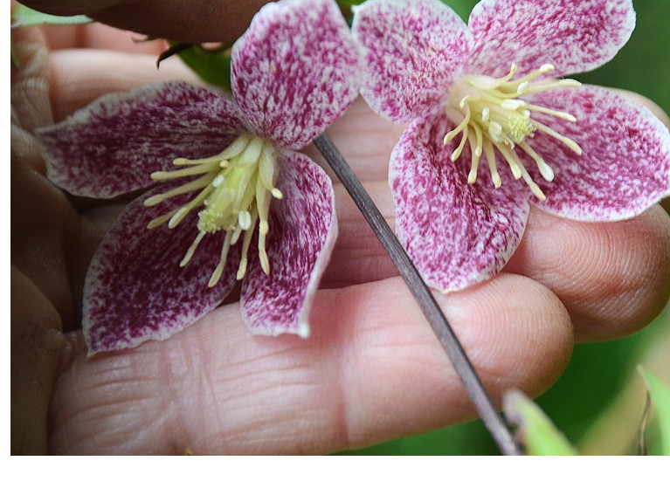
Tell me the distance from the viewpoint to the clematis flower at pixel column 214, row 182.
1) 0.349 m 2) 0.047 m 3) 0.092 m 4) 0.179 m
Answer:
4
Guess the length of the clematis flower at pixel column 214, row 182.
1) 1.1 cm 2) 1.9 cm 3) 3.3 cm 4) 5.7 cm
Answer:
4
